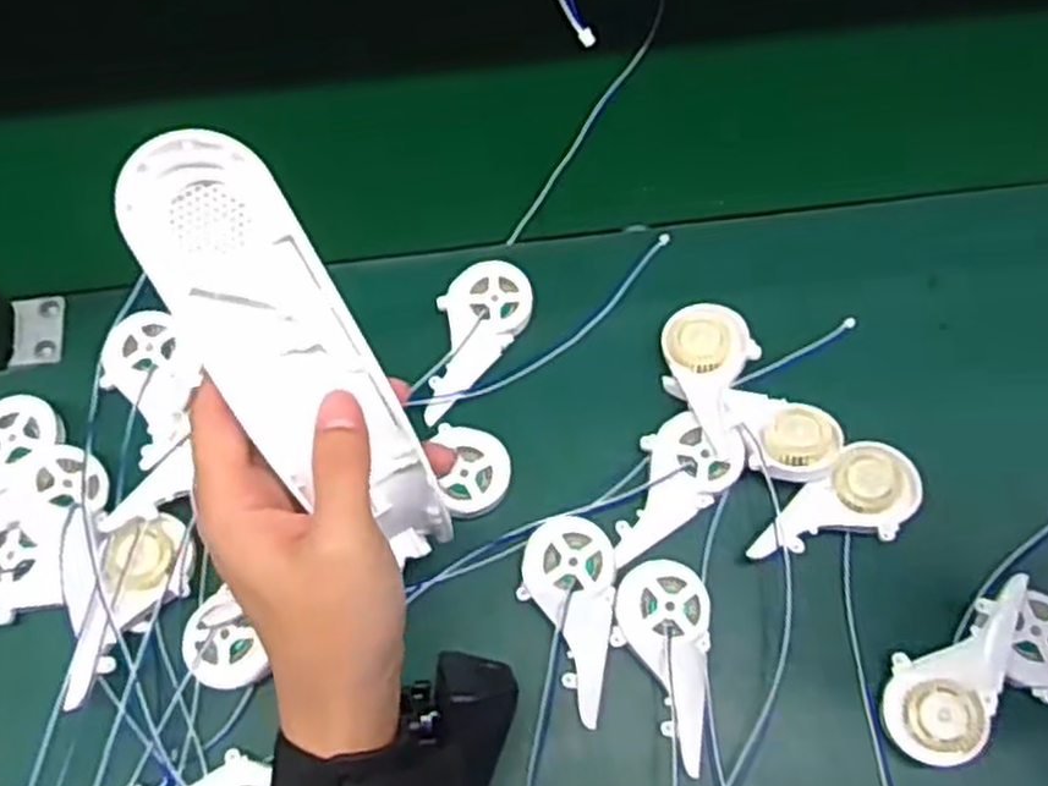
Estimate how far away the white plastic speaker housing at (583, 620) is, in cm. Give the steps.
Endpoints: (601, 528), (582, 724)
Physical size ~ 9.3 cm
Size in the image = sqrt((601 - 582)**2 + (724 - 528)**2) = 197 px
Focal length ~ 910 px
Depth = focal length * physical size / size in the image = 910 * 9.3 / 197 = 43.0 cm
